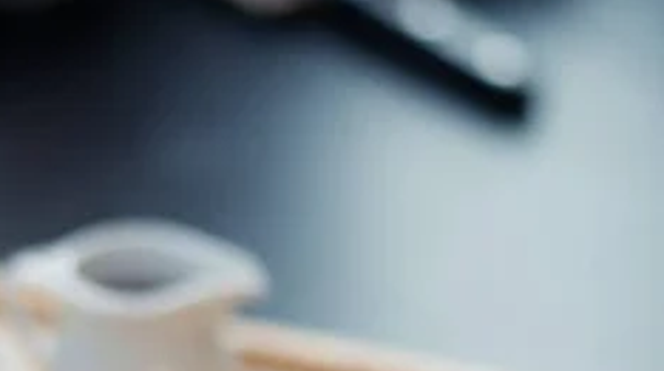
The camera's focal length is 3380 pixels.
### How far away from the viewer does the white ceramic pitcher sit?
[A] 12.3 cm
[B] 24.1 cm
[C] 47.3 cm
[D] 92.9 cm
[D]

